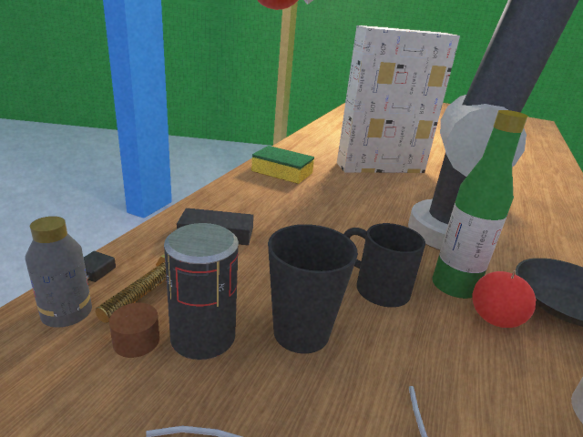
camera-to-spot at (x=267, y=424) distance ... 355 mm
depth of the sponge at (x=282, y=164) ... 808 mm
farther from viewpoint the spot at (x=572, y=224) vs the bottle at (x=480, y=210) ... The spot at (x=572, y=224)
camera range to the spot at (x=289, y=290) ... 385 mm
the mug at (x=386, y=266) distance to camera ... 482 mm
